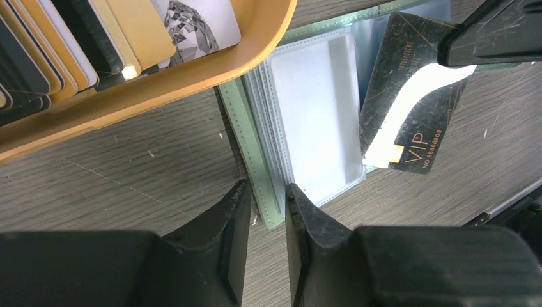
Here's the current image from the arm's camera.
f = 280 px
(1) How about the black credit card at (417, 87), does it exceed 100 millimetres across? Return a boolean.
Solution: false
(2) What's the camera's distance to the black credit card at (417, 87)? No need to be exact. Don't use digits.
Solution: one hundred fifty-three millimetres
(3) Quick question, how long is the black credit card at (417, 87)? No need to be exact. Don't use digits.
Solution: eighty-three millimetres
